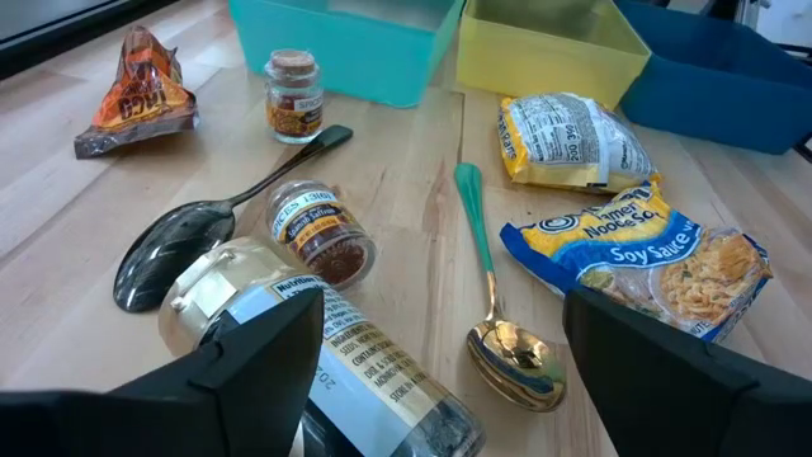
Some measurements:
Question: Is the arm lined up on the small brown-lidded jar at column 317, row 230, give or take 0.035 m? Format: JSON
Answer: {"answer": false}

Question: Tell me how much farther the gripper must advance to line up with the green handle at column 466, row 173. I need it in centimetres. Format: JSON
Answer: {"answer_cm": 20.8}

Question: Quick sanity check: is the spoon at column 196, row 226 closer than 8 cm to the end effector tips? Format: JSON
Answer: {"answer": false}

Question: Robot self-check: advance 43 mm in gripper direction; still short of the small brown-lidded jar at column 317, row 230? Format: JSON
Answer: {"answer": true}

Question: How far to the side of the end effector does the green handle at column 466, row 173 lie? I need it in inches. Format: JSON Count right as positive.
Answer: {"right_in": 1.2}

